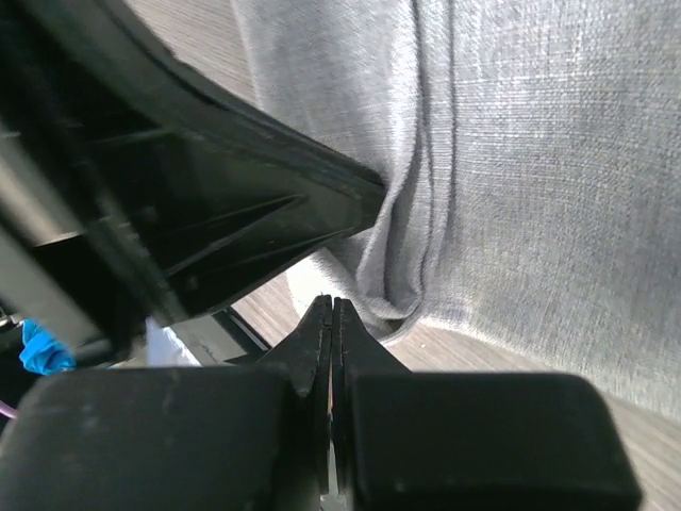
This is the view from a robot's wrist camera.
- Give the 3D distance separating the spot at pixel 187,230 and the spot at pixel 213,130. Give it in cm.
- 3.4 centimetres.
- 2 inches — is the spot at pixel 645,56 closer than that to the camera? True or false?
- False.
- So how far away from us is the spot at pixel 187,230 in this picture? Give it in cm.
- 12.3 centimetres.
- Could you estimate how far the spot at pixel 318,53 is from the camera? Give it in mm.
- 148 millimetres.
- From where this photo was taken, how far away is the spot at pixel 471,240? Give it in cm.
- 14.0 centimetres.
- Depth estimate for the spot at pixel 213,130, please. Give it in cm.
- 10.2 centimetres.
